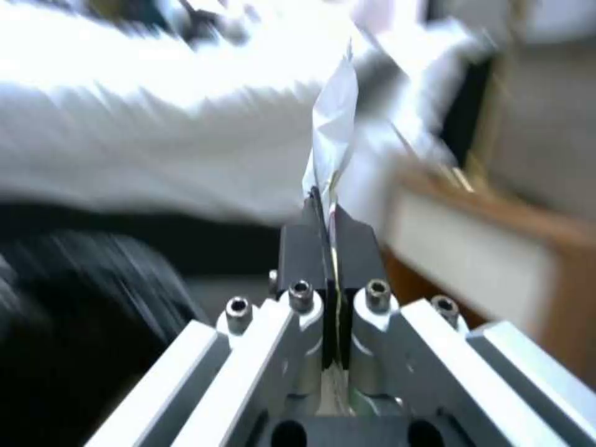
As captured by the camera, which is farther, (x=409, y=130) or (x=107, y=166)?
(x=409, y=130)

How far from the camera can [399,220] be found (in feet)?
2.650

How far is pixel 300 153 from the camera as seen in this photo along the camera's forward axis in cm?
65.8

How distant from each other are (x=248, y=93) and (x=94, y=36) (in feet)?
0.792

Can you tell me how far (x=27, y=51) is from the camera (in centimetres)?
39.3

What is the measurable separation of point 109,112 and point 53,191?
0.140 meters

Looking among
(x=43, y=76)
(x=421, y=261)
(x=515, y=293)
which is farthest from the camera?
(x=421, y=261)

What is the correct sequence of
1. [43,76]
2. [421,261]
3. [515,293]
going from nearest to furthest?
[43,76] < [515,293] < [421,261]

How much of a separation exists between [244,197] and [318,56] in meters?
0.296

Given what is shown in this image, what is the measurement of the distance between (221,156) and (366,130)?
36.3 centimetres

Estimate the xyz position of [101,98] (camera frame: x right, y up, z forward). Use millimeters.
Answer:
(-292, 138, 447)

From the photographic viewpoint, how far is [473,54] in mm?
842

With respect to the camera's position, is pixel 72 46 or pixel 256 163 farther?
pixel 256 163

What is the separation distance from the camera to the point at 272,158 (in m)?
0.628

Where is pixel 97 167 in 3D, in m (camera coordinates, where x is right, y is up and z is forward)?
(-0.324, 0.067, 0.487)

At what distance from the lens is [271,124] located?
0.598 metres

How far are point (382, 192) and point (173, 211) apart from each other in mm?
487

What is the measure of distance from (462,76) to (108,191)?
0.913 meters

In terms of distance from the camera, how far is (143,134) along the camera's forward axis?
1.621ft

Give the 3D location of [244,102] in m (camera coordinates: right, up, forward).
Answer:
(-0.099, 0.168, 0.561)

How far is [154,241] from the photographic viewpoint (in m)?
0.595

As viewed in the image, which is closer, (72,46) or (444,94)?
(72,46)

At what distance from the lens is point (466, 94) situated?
0.880 meters
